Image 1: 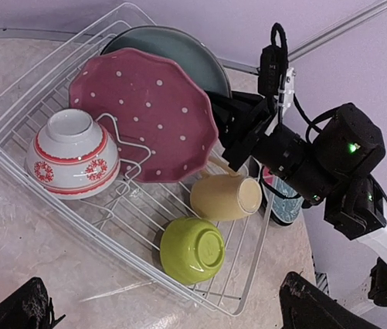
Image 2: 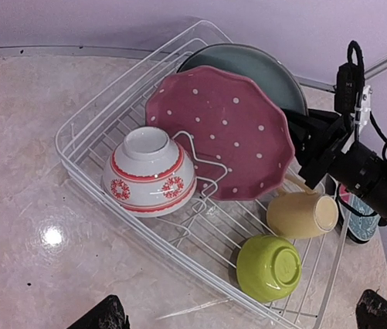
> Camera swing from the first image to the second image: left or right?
left
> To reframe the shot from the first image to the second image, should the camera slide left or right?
left
